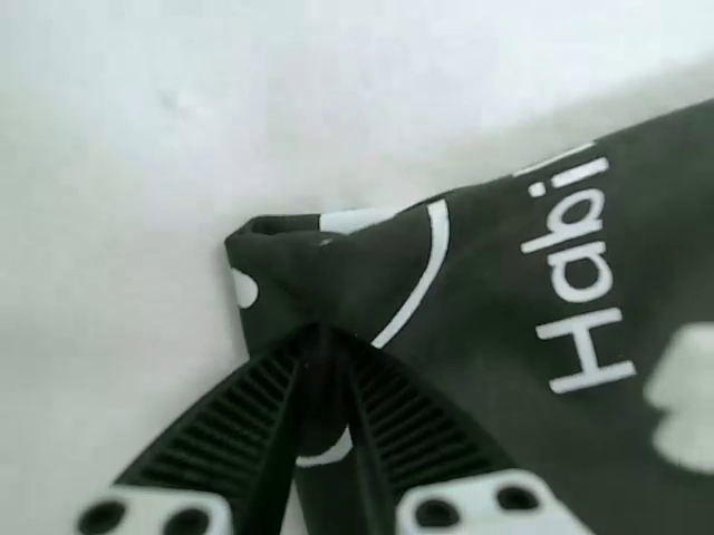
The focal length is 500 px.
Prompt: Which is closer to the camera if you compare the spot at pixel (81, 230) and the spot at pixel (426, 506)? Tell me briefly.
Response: It looks like the spot at pixel (426, 506) is nearer.

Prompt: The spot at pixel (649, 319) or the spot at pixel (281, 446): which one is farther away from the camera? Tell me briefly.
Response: The spot at pixel (649, 319) is the farther one.

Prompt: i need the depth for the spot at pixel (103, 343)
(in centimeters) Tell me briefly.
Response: Around 13.3 cm.

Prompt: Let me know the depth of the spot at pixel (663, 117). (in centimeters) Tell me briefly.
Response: 11.8 cm, roughly.

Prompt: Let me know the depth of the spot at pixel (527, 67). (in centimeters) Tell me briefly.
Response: I'd estimate 12.4 cm.

